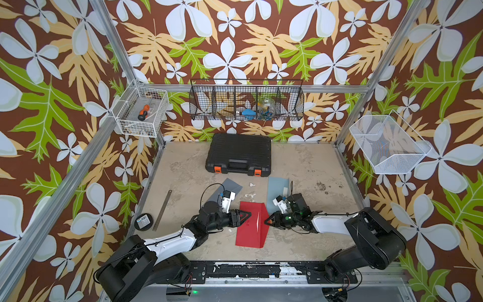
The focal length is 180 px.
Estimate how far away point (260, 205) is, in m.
0.95
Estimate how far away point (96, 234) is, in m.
0.69
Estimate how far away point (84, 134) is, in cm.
63.9
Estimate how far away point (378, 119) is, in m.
0.90
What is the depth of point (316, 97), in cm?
100.9
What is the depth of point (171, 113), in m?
1.10
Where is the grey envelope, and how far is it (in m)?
(229, 185), 1.032 m
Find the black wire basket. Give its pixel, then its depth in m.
(219, 99), 0.998 m
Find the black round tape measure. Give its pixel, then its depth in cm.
(143, 221), 87.5 cm
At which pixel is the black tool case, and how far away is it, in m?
(230, 153), 1.101 m
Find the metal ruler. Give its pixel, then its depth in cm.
(163, 208), 94.1 cm
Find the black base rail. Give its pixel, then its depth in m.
(225, 272), 0.765 m
